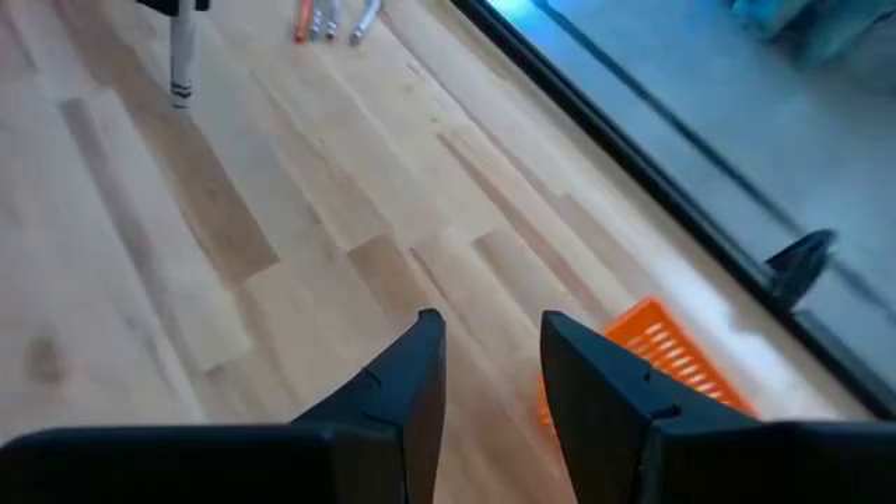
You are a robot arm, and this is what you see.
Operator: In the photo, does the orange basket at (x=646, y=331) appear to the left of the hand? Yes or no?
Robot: No.
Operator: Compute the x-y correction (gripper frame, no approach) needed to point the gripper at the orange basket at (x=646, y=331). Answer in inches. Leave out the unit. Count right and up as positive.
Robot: 5, -4
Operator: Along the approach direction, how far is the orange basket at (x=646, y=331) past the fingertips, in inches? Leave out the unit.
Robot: 7
